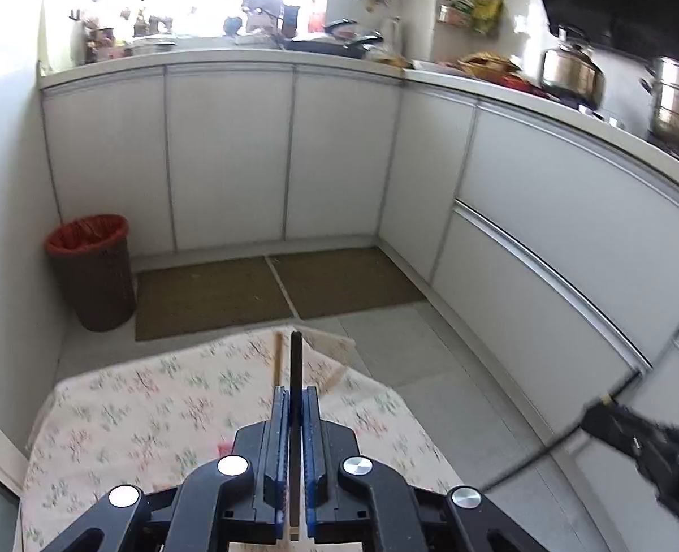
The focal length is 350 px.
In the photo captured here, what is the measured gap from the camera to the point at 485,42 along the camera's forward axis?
1.271m

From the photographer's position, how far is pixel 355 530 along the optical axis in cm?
6.1

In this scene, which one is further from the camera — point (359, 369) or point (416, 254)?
point (416, 254)

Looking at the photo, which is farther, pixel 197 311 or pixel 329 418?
pixel 197 311

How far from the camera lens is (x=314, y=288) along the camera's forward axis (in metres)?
1.232

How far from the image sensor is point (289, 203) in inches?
48.85

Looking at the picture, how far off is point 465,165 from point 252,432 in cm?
102.2

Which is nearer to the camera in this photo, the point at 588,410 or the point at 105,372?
the point at 588,410

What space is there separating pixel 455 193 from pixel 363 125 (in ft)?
1.376

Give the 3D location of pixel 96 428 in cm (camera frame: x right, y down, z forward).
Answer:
(-35.5, 22.0, 38.5)

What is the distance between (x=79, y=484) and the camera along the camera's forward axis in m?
0.306

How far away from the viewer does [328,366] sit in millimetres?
563

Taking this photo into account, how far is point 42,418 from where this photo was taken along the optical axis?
15.07 inches

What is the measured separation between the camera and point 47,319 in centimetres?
71.6

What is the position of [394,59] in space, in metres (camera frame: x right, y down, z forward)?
(0.268, -0.961, 1.321)

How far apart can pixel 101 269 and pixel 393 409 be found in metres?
0.814

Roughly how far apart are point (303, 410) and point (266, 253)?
126.7 centimetres

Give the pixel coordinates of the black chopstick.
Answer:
[295,372]
